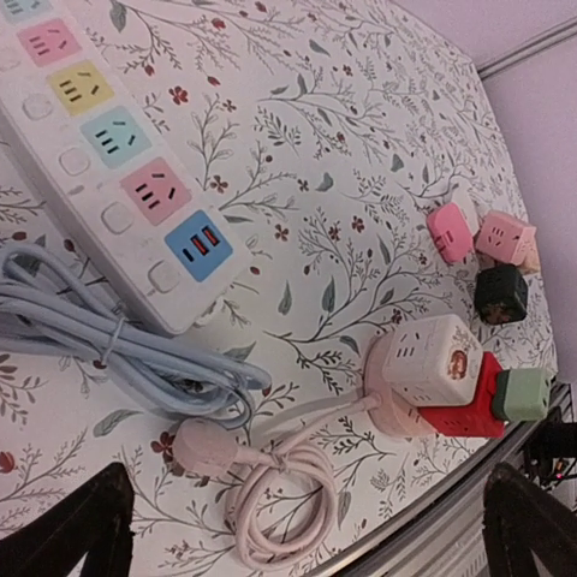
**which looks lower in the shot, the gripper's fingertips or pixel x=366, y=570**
Pixel x=366, y=570 is lower in the shot.

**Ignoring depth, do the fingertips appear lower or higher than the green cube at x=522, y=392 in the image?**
In the image, the fingertips appear lower than the green cube at x=522, y=392.

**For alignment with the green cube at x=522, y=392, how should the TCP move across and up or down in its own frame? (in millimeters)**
Shift 172 mm right and 116 mm down.

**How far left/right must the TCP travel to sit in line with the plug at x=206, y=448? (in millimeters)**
About 56 mm left.

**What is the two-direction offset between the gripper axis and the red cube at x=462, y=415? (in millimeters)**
Go 125 mm right and 140 mm down.

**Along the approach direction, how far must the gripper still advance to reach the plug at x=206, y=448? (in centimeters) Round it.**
9 cm more.

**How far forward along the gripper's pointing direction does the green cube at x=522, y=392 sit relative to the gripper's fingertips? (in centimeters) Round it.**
Around 17 cm to go.

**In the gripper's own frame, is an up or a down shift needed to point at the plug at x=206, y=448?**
The gripper should go down.

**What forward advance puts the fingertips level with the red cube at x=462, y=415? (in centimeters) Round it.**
Estimated 17 cm.

